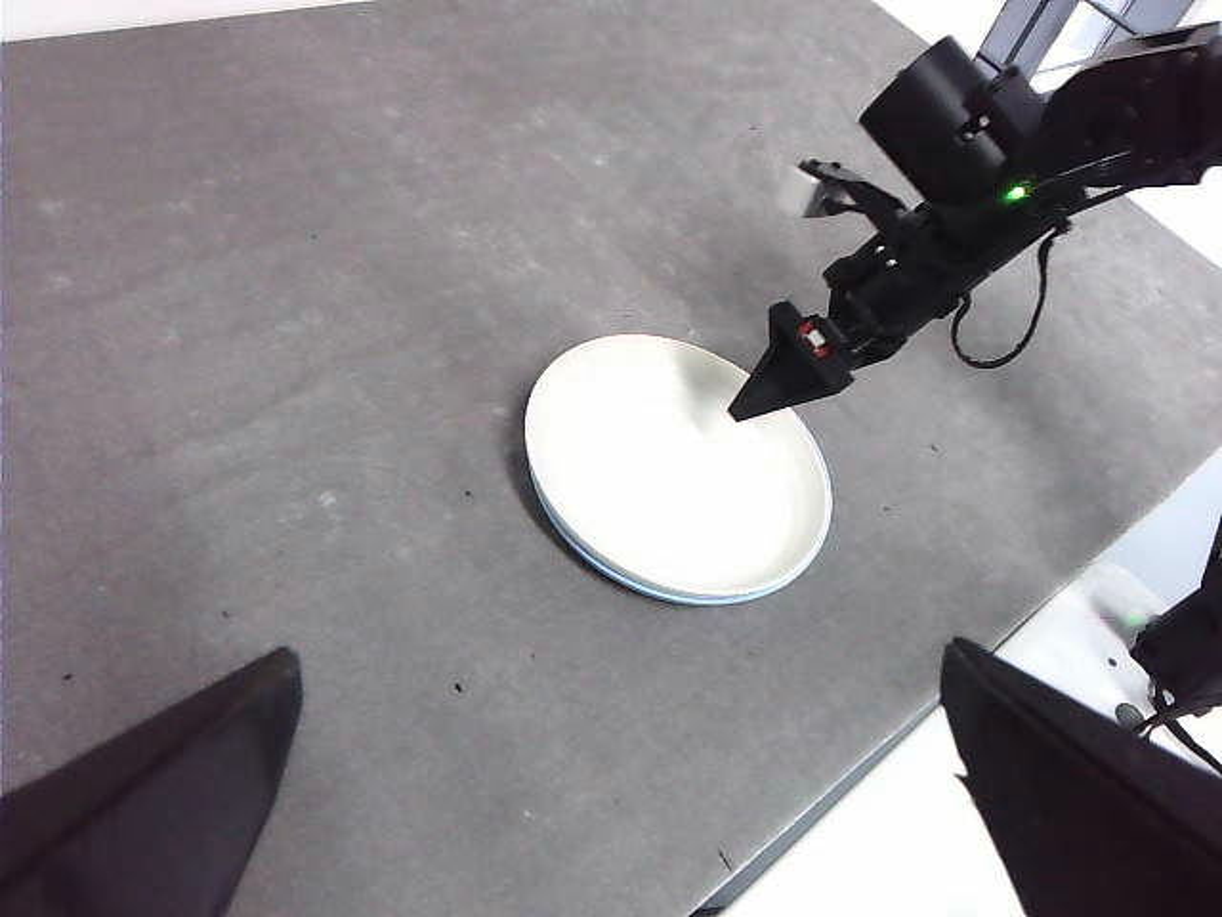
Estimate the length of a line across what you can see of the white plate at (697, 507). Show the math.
Actual size ~ 20.0 cm
Edge pixels: (548, 367), (796, 576)
Apparent size = sqrt((796 - 548)**2 + (576 - 367)**2) = 324 px
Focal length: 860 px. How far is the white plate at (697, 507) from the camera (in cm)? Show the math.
Depth = focal length * actual size / apparent size = 860 * 20.0 / 324 = 53.1 cm
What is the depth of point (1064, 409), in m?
0.71
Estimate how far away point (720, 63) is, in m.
0.91
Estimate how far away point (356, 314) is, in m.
0.58
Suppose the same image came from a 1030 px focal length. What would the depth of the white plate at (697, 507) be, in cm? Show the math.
Depth = focal length * actual size / apparent size = 1030 * 20.0 / 324 = 63.6 cm
